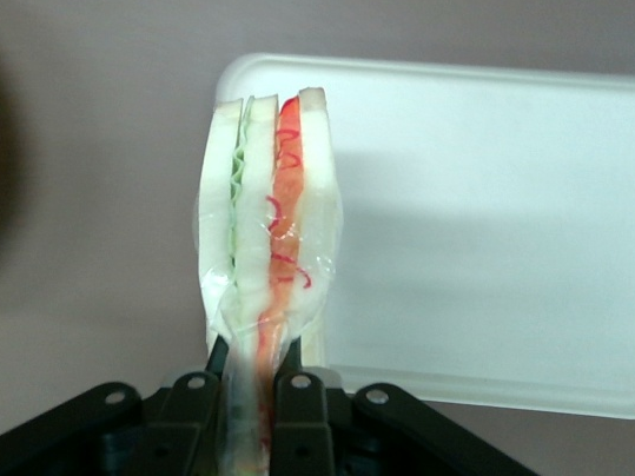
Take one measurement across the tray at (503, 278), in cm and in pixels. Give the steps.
Physical size ≈ 26.8 cm
Edges: (433, 399), (454, 67)
Size in pixels = √((454 − 433)² + (399 − 67)²) = 333 px
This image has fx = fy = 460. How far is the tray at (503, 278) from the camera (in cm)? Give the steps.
Depth = focal length × physical size / size in pixels = 460 × 26.8 / 333 = 37.0 cm
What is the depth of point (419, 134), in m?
0.346
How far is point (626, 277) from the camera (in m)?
0.355
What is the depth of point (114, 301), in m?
0.385
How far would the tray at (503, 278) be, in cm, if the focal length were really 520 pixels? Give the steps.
Depth = focal length × physical size / size in pixels = 520 × 26.8 / 333 = 41.8 cm
